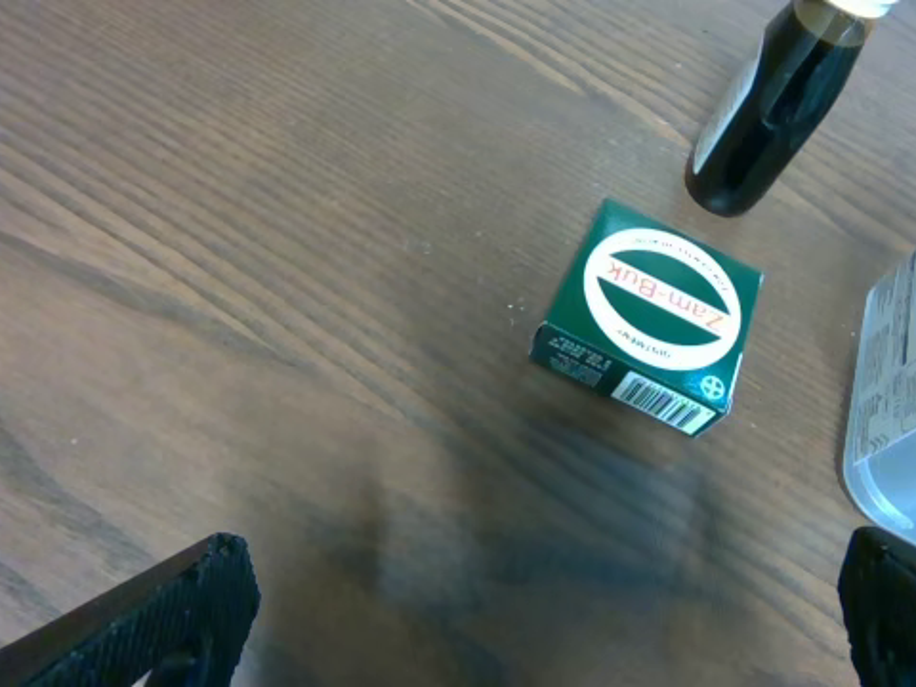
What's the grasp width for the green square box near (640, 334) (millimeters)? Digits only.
63
